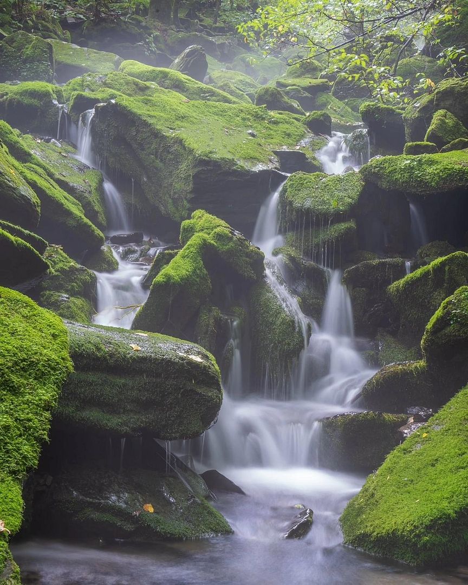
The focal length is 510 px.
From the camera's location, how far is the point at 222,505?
20.2 ft

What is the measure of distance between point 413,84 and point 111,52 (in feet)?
50.4

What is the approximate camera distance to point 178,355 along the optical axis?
599cm

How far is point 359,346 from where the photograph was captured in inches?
403

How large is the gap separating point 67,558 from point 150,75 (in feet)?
63.0

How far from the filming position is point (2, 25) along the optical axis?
837 inches

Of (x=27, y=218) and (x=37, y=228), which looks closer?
(x=27, y=218)

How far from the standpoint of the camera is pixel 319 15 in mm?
8703

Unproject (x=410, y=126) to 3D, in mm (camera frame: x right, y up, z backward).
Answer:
(4899, 4613, -14250)

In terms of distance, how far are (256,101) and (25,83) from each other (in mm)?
8467

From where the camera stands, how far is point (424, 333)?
718cm

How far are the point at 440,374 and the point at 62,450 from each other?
16.6 feet

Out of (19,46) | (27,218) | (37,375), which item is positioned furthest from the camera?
(19,46)

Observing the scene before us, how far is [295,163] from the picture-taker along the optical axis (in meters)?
15.2

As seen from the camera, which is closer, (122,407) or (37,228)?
(122,407)

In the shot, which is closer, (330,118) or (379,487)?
(379,487)

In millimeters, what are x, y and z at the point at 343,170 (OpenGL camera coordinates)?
(3266, 3621, -15273)

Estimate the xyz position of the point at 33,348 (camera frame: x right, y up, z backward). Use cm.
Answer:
(-145, -41, -371)

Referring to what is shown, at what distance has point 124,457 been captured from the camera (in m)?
5.97

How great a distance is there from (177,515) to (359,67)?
19.6m

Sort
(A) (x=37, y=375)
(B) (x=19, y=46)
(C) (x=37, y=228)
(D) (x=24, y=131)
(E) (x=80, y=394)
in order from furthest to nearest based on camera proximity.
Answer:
(B) (x=19, y=46), (D) (x=24, y=131), (C) (x=37, y=228), (E) (x=80, y=394), (A) (x=37, y=375)

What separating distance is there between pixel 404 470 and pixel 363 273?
5779 mm

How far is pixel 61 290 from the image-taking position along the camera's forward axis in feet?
31.1
